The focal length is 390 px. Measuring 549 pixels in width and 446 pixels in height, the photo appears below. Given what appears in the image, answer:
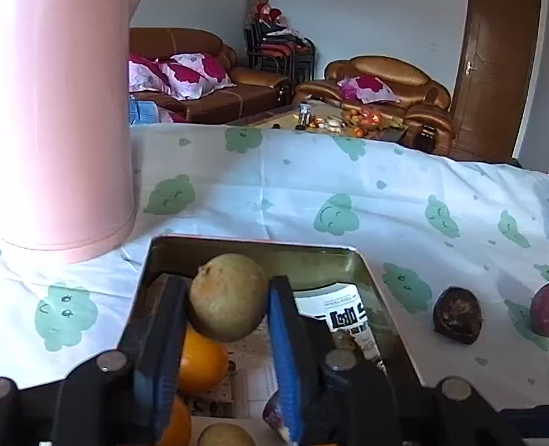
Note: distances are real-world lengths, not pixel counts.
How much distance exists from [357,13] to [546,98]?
232.3cm

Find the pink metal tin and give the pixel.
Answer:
(256, 250)

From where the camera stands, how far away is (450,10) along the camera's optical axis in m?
3.450

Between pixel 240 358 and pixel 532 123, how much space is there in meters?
4.474

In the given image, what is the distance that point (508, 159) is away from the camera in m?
3.838

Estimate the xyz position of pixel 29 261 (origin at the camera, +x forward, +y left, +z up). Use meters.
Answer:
(0.261, 0.193, -0.035)

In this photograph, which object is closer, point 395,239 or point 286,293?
point 286,293

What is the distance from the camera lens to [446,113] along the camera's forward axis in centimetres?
339.6

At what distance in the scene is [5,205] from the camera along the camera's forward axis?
24.4 centimetres

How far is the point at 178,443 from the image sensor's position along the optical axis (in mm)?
147

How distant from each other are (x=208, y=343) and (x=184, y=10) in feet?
12.384

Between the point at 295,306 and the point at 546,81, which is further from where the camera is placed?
the point at 546,81

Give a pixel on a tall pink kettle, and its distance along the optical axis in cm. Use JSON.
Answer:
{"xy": [50, 114], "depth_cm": 22.6}

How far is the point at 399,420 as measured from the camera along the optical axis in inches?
2.76

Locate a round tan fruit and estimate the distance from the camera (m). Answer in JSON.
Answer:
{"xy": [227, 297], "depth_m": 0.107}

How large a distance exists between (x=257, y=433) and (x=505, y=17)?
464.3 centimetres

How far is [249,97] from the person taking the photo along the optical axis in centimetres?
292.6

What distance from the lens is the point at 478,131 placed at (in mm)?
3860

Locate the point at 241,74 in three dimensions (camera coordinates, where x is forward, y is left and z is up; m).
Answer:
(3.408, 0.291, 1.390)

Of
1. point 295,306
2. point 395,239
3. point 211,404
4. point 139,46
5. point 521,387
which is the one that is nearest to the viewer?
point 295,306
